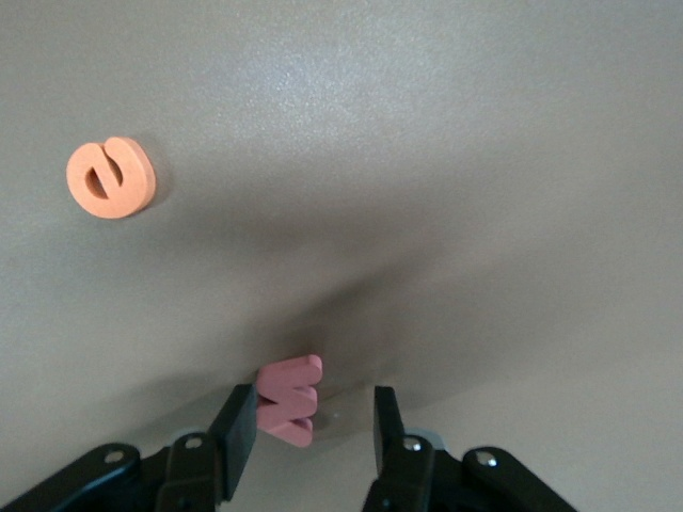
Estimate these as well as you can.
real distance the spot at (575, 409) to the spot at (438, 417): 2.3 in.
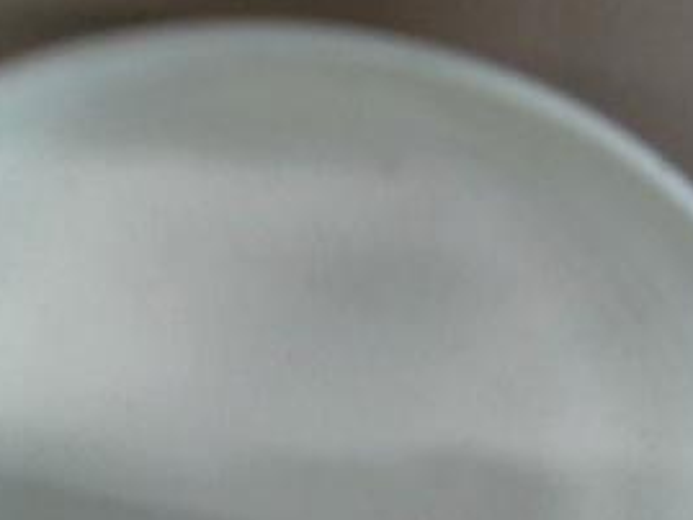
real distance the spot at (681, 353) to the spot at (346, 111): 2.8 in.
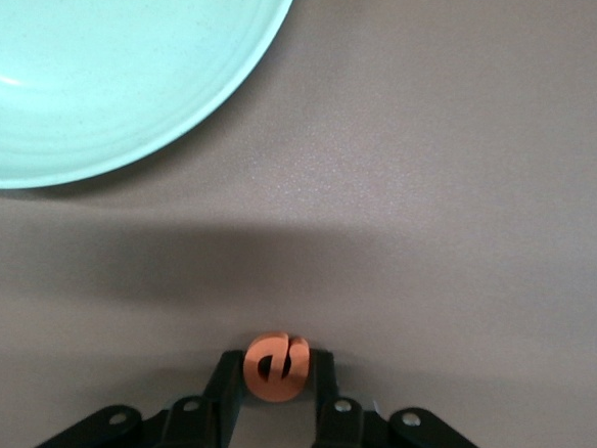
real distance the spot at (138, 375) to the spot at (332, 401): 3.3 in.
